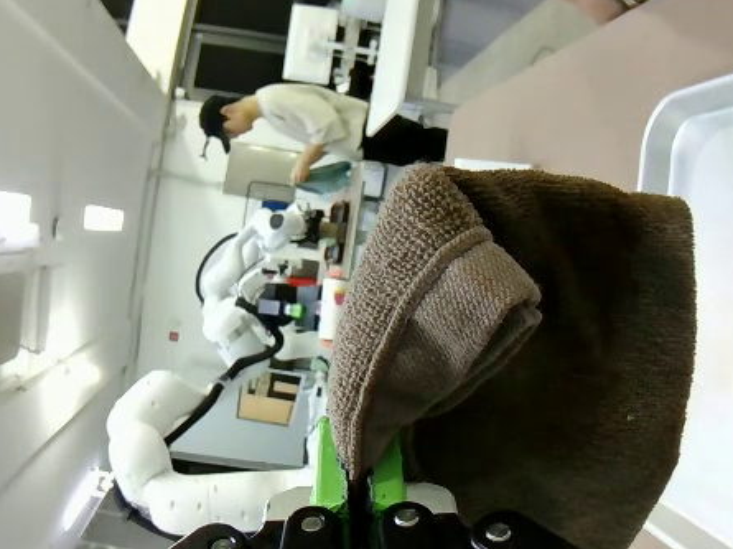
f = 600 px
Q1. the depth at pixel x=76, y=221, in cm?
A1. 378.5 cm.

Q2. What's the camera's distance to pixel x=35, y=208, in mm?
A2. 3058 mm.

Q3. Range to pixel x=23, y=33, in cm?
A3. 253.8 cm.

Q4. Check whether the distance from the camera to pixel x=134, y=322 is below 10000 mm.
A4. Yes.

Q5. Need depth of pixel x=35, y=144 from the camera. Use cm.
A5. 295.6 cm.

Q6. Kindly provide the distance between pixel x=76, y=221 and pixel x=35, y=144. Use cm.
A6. 91.7 cm.

